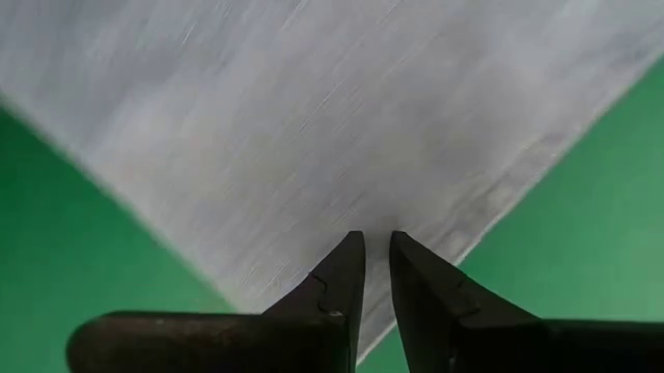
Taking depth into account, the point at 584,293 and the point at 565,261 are 0.016 meters apart.
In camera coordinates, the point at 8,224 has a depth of 0.154 meters.
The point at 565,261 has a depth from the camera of 0.139 meters.
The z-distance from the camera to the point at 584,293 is 0.139 meters.
